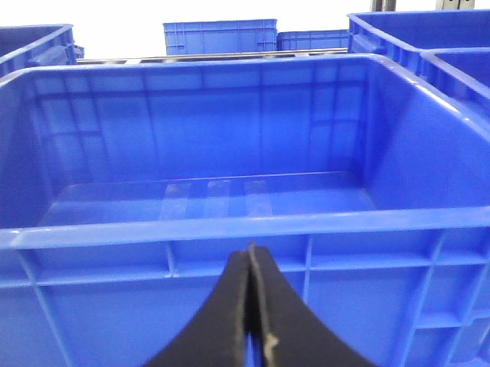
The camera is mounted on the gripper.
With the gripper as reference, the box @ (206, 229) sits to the left.
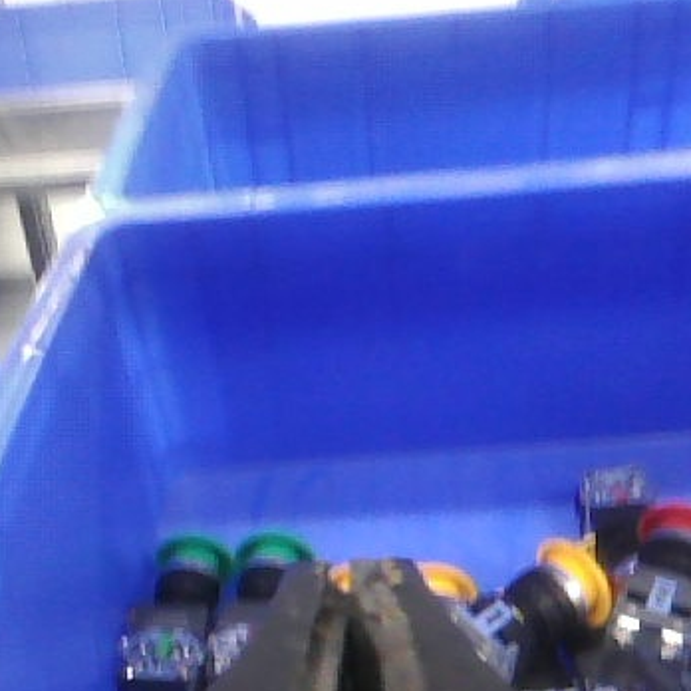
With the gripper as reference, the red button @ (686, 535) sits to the right.
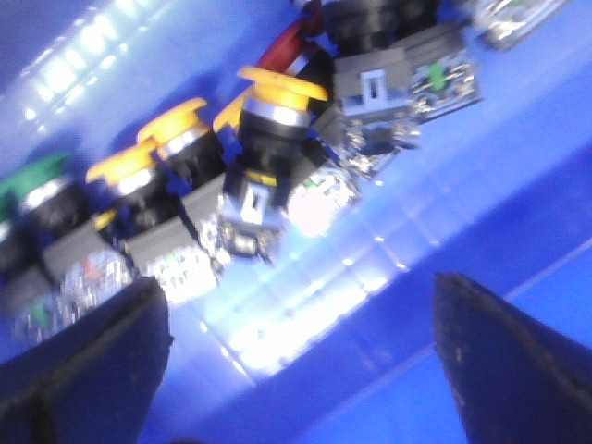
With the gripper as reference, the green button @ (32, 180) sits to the left.
